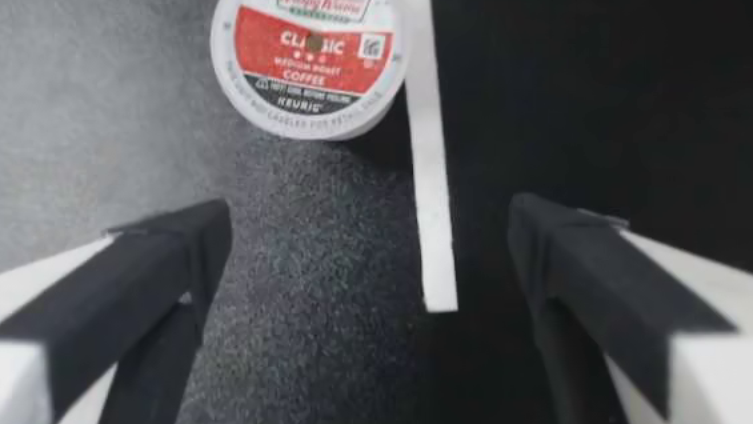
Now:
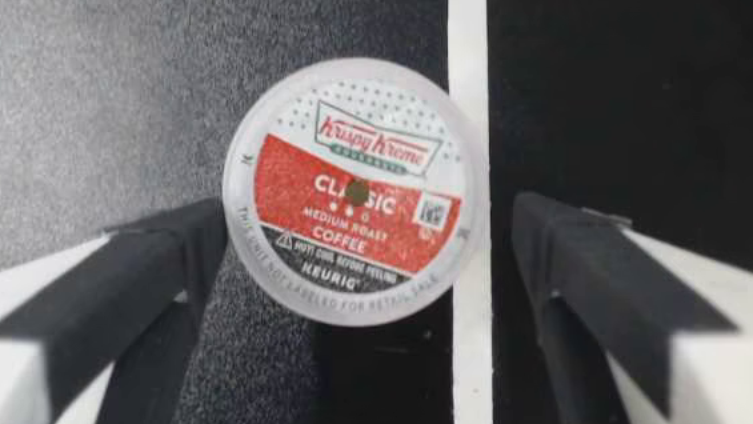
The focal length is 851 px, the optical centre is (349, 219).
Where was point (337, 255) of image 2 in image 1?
[304, 89]
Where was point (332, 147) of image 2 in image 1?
[291, 9]
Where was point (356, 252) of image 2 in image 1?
[318, 85]
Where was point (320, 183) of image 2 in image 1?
[285, 38]
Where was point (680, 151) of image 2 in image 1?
[587, 6]
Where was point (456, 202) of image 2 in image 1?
[389, 35]
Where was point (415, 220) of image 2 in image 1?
[359, 55]
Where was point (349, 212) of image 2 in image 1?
[310, 57]
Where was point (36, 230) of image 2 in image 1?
[77, 121]
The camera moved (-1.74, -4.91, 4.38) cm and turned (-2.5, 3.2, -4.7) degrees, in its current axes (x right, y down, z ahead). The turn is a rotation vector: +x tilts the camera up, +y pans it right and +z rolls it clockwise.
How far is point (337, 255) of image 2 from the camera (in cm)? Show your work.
In image 1: (304, 89)
Lens distortion: small
With the camera's turn undone = (304, 89) rotated by (2.5, -3.2, 4.7) degrees = (268, 45)
Disparity in y = 45 - 255 = -210 px
Pixels from centre = 45 - 219 = -174 px
Depth = (focal length * move down - pixels from centre * move ahead) / disparity = (851 * (-4.91) - (-174) * 4.38) / (-210) = (-4178.41 - (-762.12)) / (-210) = -3416.29 / (-210) = 16.3 cm
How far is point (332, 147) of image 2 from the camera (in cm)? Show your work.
In image 1: (291, 9)
Lens distortion: small
With the camera's turn undone = (291, 9) rotated by (2.5, -3.2, 4.7) degrees = (261, -38)
Disparity in y = -38 - 147 = -185 px
Pixels from centre = -38 - 219 = -257 px
Depth = (focal length * move down - pixels from centre * move ahead) / disparity = (851 * (-4.91) - (-257) * 4.38) / (-185) = (-4178.41 - (-1125.66)) / (-185) = -3052.75 / (-185) = 16.5 cm
